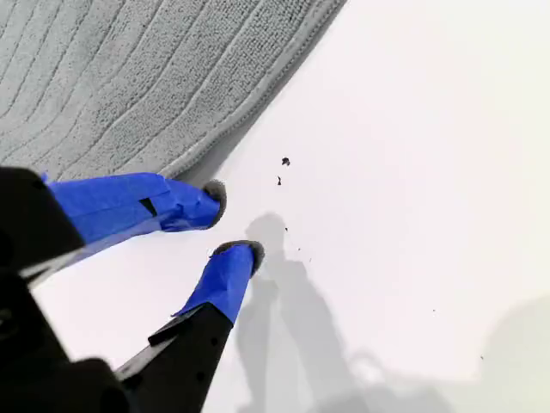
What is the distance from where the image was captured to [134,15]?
21.2 cm

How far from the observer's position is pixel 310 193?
0.516 ft

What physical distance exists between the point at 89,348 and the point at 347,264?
154 mm

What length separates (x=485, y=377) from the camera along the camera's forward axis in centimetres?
12.5

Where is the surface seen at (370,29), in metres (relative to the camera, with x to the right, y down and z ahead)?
(0.035, -0.067, 0.147)

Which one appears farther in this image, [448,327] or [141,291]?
[141,291]

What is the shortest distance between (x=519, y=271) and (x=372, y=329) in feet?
0.170

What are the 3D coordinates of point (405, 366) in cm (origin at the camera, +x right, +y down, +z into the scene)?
(4.4, 5.6, 13.6)

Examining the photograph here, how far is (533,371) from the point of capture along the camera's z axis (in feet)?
0.390

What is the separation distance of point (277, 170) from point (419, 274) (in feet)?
0.230

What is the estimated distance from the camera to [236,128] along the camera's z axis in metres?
0.177

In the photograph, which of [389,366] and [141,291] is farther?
[141,291]

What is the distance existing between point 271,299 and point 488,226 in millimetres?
87

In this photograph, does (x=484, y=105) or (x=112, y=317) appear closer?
(x=484, y=105)

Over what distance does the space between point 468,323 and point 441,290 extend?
0.013m

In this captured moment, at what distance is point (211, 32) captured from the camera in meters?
0.185

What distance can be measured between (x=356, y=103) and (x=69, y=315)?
0.640ft

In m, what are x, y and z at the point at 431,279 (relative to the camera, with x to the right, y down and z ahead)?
(0.052, 0.025, 0.133)

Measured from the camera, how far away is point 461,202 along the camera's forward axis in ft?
0.430

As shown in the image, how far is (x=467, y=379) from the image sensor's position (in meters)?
0.127

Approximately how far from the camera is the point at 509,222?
125 mm
